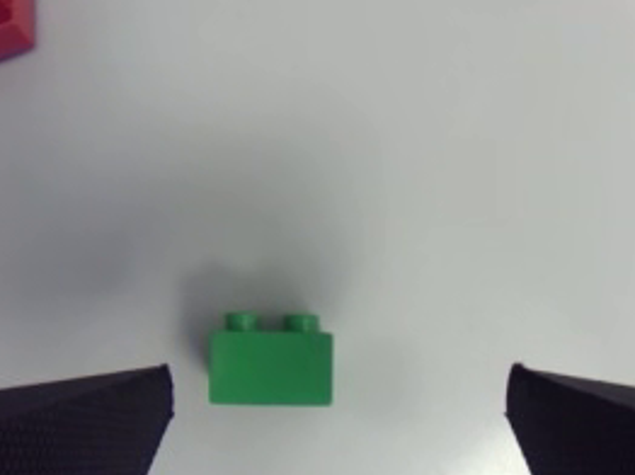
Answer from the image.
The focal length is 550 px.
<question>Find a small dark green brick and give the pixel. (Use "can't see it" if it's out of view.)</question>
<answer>column 267, row 357</answer>
